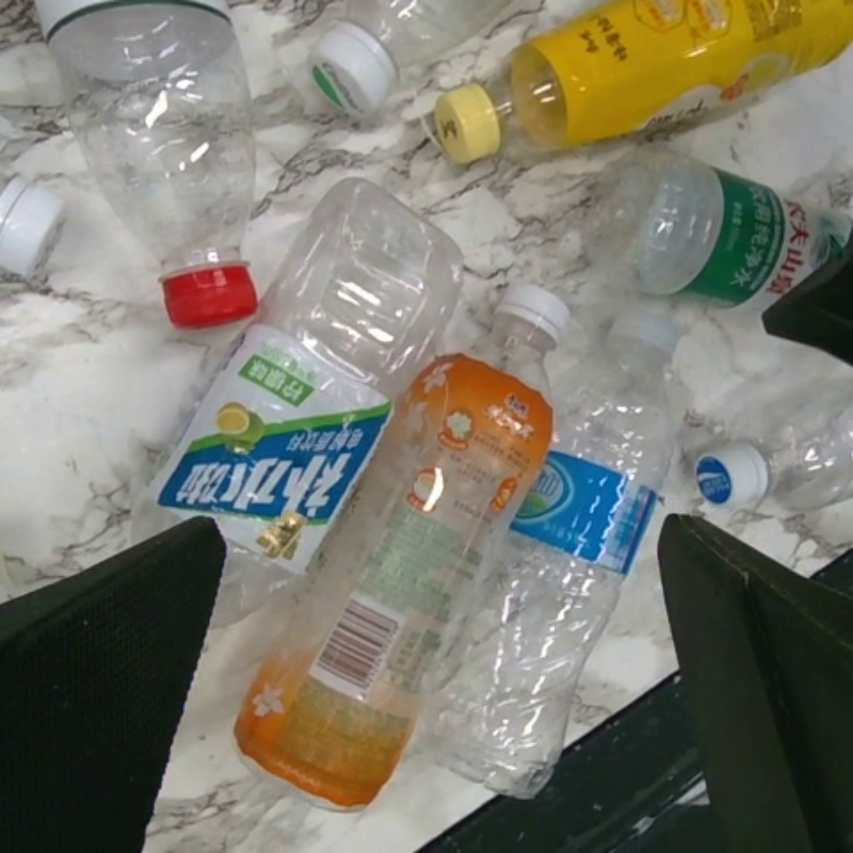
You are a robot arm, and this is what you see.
A vertical line sweeps across the photo from left to right. Which does it reach last, the orange bottle near (334, 697) or the yellow bottle near (644, 63)?
Answer:
the yellow bottle
Sweeping the gripper from the image's right edge toward its left edge, which object does it meet first, the yellow bottle near (644, 63) or the orange bottle near (334, 697)?
Answer:
the yellow bottle
If you index the photo as a matrix with rows counted from the top, does the yellow bottle near (644, 63) sit in an earlier row than the orange bottle near (334, 697)?
Answer:
yes
Suppose the wrist-camera picture is spun 180 degrees. Of the yellow bottle near (644, 63) or the orange bottle near (334, 697), which ends up closer to the image's bottom?
Answer:
the yellow bottle
